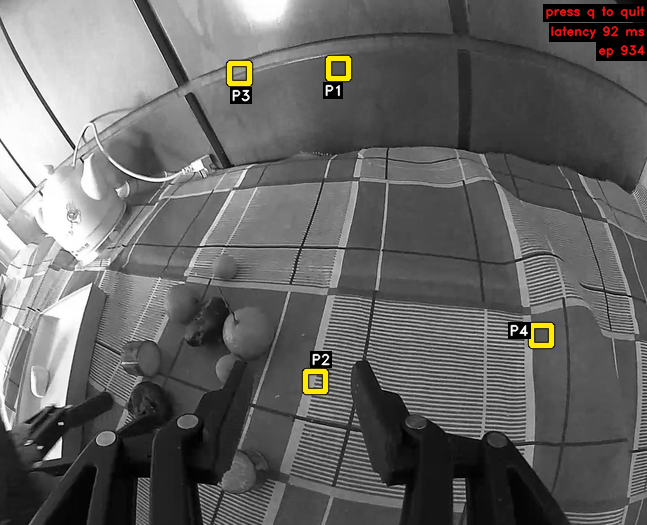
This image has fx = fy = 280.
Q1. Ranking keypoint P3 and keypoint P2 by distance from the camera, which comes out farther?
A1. Keypoint P3, it's more distant.

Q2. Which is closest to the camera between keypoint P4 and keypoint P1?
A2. Should be keypoint P4.

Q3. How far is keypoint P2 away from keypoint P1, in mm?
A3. Around 356 mm.

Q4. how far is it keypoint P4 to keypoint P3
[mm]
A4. Looks like 457 mm.

